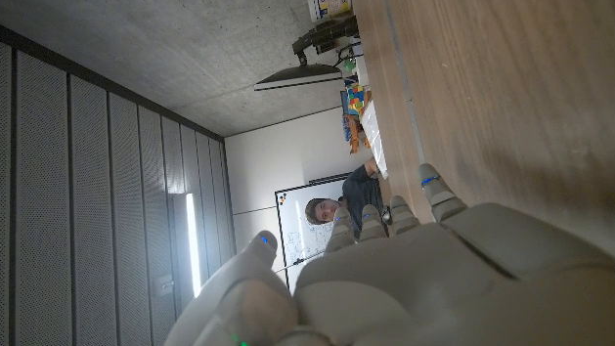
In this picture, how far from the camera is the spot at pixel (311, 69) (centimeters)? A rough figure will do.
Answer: 99 cm
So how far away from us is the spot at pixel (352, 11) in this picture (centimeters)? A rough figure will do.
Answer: 117 cm
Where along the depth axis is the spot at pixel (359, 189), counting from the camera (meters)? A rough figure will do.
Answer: 1.58 m
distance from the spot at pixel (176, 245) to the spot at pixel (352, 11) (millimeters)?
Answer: 1901 mm
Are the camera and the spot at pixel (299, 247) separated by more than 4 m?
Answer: No
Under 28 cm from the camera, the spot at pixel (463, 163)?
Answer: Yes
